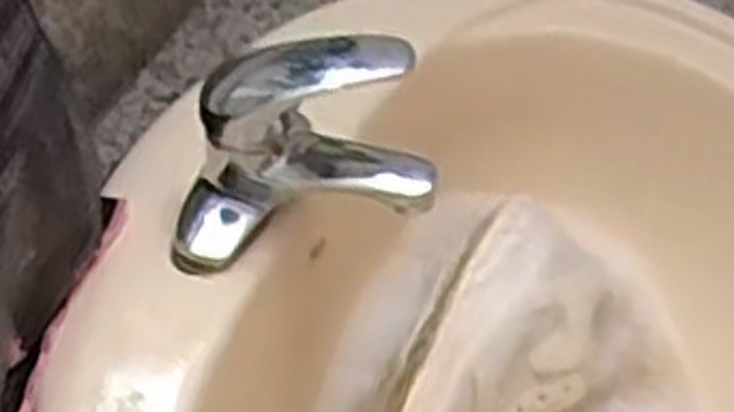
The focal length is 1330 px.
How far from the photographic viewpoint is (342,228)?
842 millimetres

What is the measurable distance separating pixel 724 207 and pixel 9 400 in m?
0.439

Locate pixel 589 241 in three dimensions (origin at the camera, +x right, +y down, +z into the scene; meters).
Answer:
(0.144, 0.023, 0.870)

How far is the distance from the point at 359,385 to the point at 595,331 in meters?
0.147

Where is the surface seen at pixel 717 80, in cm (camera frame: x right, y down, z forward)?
(21.6, -7.8, 82.7)

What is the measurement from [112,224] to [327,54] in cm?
15.0

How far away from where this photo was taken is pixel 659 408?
0.805 metres

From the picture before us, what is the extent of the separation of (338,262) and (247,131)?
176 millimetres

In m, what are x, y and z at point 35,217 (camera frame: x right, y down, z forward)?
(-0.158, 0.006, 0.627)

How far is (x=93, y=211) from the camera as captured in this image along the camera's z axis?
2.246ft

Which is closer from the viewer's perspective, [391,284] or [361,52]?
[361,52]

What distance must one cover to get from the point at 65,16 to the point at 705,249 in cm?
40.7

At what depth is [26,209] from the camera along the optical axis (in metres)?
0.617

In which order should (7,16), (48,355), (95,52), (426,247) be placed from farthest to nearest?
1. (426,247)
2. (95,52)
3. (48,355)
4. (7,16)

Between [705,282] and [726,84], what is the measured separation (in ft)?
0.399

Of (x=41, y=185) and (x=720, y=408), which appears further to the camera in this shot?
(x=720, y=408)

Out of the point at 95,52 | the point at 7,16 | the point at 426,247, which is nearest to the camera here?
the point at 7,16

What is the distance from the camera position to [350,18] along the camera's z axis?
85.1cm

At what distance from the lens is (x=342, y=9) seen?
0.852m

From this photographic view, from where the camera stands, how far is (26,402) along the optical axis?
645mm

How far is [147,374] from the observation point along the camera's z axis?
25.66 inches

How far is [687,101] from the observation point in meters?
0.830

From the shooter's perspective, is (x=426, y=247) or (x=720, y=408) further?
(x=426, y=247)
